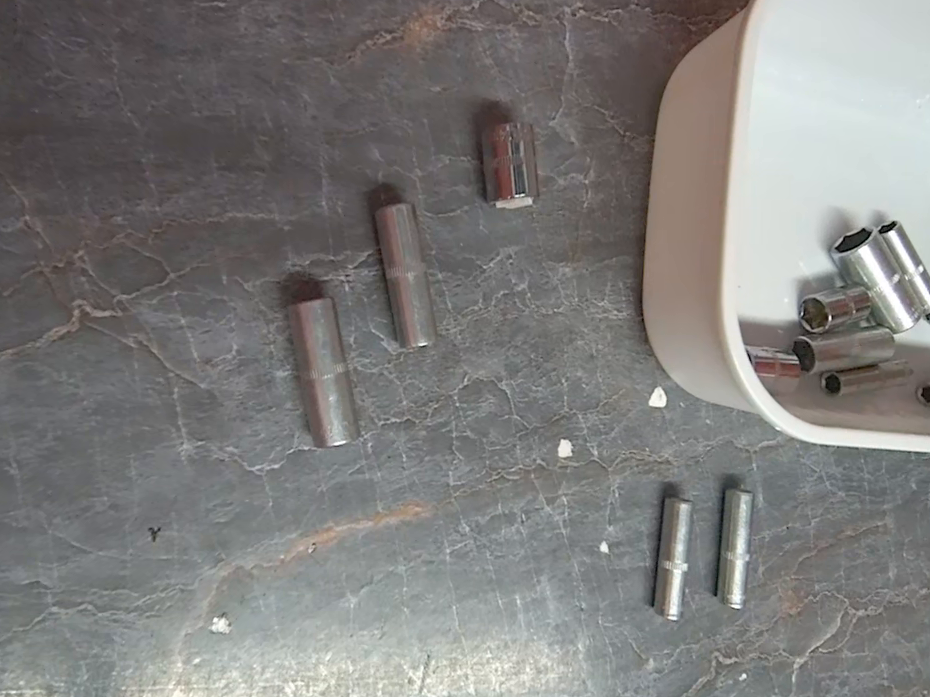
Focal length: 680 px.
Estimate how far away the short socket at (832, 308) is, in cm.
29.4
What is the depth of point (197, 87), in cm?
22.7
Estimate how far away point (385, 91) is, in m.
0.247
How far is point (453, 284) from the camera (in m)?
0.258
